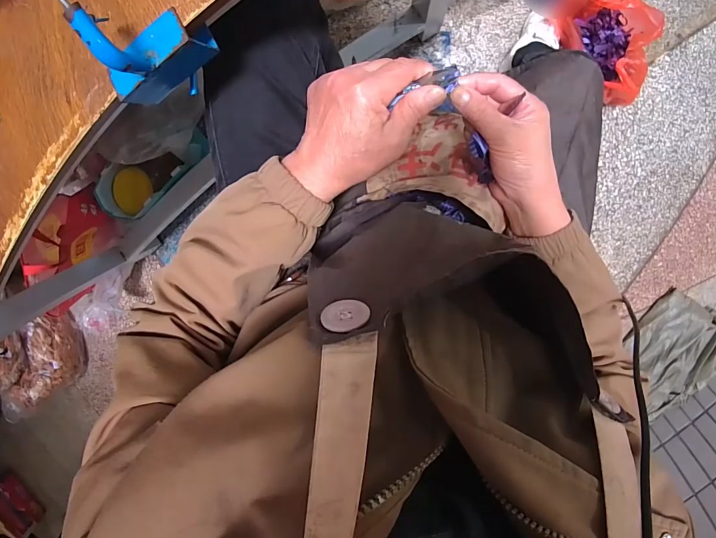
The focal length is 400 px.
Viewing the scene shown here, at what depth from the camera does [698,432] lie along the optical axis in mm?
859

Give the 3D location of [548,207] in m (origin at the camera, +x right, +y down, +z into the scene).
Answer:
(0.148, -0.048, 0.287)

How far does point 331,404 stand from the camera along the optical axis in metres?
0.170

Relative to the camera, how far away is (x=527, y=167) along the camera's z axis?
27.6cm

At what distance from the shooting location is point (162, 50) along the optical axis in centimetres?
21.6

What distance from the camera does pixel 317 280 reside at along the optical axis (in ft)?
0.769

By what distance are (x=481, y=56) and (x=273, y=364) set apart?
0.893 m

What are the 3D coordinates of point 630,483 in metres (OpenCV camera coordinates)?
(0.130, 0.108, 0.143)

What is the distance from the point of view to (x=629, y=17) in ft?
2.189

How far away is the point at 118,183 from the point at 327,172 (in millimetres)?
754

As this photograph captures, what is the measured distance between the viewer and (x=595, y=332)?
1.022 ft

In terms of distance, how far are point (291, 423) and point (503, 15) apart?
3.174 feet

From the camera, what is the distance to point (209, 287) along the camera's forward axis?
0.297m

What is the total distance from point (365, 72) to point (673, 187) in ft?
3.352

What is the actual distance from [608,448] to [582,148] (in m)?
0.370

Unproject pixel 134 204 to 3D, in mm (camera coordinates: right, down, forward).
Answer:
(-513, -141, 807)

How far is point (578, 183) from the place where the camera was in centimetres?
41.2

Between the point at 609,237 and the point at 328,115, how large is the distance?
922 millimetres
